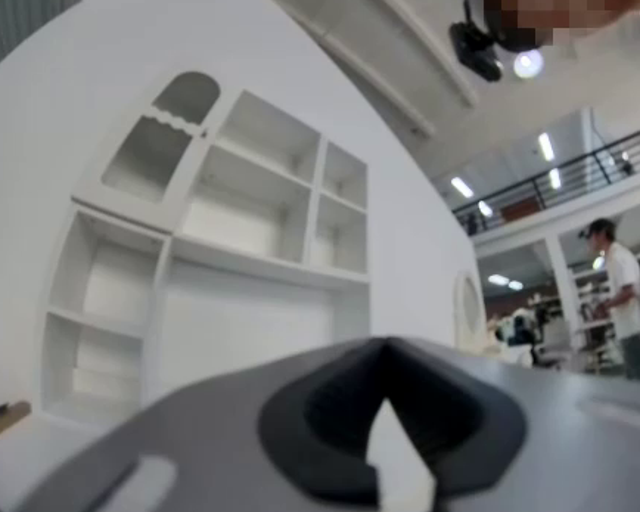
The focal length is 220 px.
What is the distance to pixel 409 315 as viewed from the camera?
127.5 centimetres

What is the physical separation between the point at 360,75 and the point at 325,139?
469.4 centimetres

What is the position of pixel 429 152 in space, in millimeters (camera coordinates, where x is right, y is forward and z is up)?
(3002, 5286, 2926)

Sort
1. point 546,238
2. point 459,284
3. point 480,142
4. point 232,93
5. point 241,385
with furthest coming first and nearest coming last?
point 480,142 → point 546,238 → point 459,284 → point 232,93 → point 241,385

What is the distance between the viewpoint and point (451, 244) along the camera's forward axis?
6.279ft

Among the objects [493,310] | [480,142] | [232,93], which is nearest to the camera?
[232,93]

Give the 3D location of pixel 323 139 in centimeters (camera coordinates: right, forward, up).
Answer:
(-0.2, 93.3, 52.3)

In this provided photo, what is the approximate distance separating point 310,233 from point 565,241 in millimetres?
5165

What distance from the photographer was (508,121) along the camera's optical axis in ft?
11.056

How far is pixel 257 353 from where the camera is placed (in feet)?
2.715

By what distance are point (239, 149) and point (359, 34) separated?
4.693 metres

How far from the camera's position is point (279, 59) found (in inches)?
47.25

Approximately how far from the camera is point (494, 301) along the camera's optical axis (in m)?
5.663

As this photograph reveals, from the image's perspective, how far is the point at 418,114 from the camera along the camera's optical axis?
4604 millimetres

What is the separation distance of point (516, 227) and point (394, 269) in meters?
3.522

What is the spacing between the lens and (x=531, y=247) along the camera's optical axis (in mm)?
3050

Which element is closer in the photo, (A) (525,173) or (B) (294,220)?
(B) (294,220)

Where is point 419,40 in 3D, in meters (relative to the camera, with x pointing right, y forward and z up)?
(1.776, 3.009, 4.470)

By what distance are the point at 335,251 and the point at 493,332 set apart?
6.390ft

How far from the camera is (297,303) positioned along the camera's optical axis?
96.5cm

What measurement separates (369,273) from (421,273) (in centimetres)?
77.6

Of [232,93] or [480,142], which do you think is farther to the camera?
[480,142]

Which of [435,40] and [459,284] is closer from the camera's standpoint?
[459,284]
